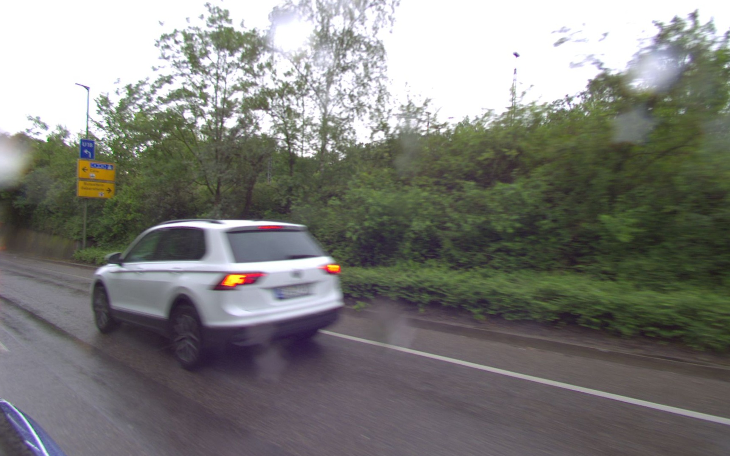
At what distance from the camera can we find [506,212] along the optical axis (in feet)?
25.1

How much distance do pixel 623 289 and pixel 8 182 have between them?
33.6 metres

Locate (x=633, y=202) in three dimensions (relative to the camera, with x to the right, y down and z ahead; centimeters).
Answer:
(372, -34, 580)

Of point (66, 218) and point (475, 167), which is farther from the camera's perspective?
point (66, 218)

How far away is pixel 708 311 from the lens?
4.59m

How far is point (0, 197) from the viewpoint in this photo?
28628mm

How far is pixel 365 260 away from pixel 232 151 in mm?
9643

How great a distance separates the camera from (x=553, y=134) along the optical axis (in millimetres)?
8698

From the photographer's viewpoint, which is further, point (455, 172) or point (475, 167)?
point (455, 172)

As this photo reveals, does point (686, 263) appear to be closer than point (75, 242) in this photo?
Yes

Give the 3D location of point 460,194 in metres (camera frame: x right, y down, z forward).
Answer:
(1.92, -0.65, 8.42)

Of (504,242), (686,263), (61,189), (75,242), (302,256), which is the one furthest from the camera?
(61,189)

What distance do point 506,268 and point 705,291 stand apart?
266 cm

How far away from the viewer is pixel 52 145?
28459 mm

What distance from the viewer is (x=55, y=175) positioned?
25748 mm

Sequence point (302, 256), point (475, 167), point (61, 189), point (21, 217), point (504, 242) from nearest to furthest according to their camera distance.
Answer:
1. point (302, 256)
2. point (504, 242)
3. point (475, 167)
4. point (61, 189)
5. point (21, 217)

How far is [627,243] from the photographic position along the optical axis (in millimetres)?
5905

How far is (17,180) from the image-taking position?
2699 cm

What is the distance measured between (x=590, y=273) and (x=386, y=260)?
157 inches

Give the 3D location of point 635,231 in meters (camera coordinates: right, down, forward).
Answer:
(3.78, 0.05, 5.87)

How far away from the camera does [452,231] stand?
7960 millimetres

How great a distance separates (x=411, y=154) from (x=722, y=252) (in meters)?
8.25

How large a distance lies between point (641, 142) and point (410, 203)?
13.4 ft
